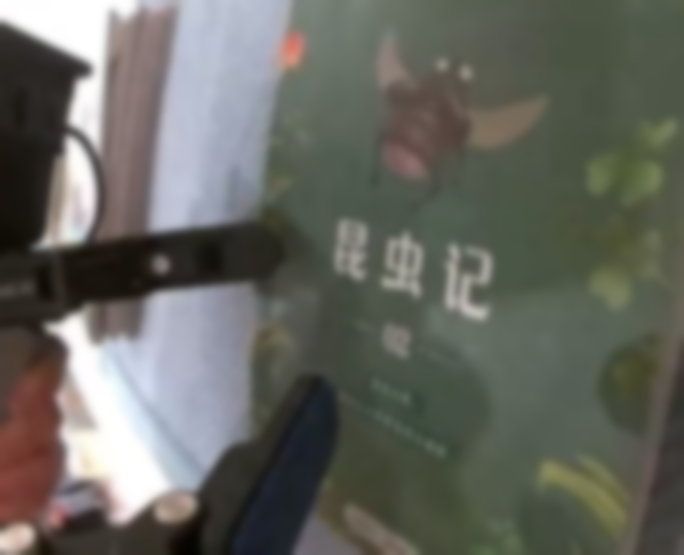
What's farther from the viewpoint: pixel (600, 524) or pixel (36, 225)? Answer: pixel (36, 225)
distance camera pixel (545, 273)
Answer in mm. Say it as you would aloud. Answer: one hundred twenty-six millimetres
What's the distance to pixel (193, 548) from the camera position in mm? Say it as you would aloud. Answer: seventy-six millimetres
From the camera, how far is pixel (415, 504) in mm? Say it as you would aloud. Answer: one hundred sixty-eight millimetres
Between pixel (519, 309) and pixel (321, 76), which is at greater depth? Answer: pixel (321, 76)
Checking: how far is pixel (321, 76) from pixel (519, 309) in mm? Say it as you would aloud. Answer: one hundred sixteen millimetres
